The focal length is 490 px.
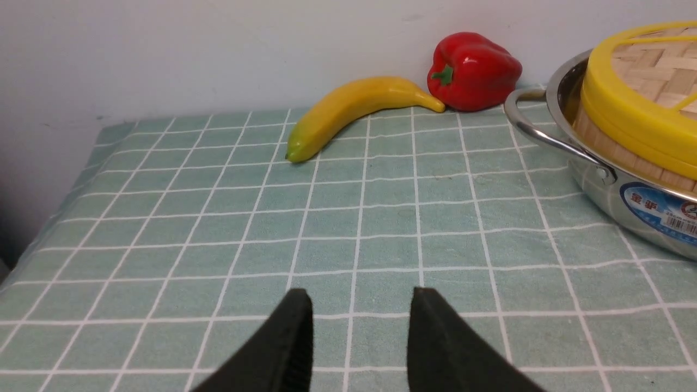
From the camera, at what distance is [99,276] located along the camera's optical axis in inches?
13.31

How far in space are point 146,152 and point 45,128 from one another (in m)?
0.149

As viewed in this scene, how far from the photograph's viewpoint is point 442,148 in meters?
0.431

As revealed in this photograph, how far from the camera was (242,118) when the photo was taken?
1.673 feet

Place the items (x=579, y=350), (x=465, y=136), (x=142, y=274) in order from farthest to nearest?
(x=465, y=136) → (x=142, y=274) → (x=579, y=350)

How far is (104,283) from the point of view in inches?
13.06

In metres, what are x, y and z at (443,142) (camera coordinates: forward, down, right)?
(0.438, -0.053, 0.083)

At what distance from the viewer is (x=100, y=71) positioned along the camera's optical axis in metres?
0.492

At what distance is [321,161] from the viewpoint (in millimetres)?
431

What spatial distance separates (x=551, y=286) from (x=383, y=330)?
0.106 metres

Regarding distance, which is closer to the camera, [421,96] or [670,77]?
[670,77]

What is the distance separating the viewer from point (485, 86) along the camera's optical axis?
453 millimetres

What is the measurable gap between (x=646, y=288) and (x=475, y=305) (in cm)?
10.0

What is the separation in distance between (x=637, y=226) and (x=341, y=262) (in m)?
0.187

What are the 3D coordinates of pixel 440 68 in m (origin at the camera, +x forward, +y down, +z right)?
(0.467, -0.127, 0.085)

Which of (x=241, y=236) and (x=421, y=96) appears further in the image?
(x=421, y=96)

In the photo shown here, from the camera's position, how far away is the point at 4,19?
1.505 feet

